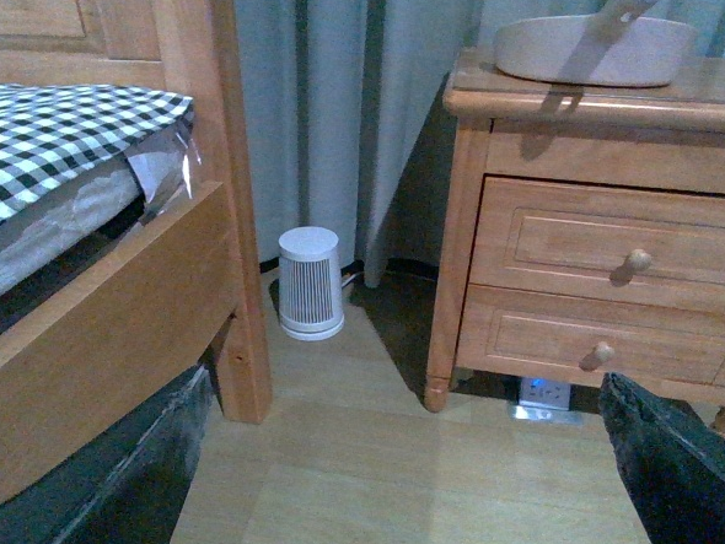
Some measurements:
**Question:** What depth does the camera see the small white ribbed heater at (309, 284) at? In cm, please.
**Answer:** Somewhere near 88.7 centimetres.

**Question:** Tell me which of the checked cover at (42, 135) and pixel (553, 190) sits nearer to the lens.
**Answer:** That's the checked cover at (42, 135).

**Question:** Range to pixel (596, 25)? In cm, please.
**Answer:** Around 49.0 centimetres.

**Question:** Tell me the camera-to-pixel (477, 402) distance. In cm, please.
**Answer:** Around 79.8 centimetres.

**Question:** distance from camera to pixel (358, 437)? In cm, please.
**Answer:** 73.5 centimetres, roughly.

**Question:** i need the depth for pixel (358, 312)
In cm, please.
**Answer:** I'd estimate 101.2 centimetres.

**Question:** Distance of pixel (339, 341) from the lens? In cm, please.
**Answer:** Pixel (339, 341) sits about 93.0 centimetres away.

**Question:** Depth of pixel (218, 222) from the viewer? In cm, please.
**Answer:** Its depth is about 52.6 centimetres.

